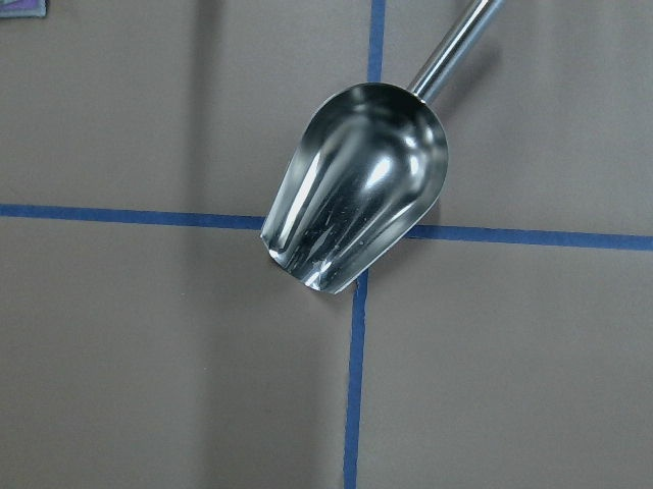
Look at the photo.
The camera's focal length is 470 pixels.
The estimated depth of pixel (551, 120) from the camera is 0.331 m.
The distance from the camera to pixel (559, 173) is 0.330 m.
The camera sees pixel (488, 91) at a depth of 0.336 m.
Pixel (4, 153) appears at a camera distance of 0.372 m.
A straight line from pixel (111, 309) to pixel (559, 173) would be 0.344 m long.
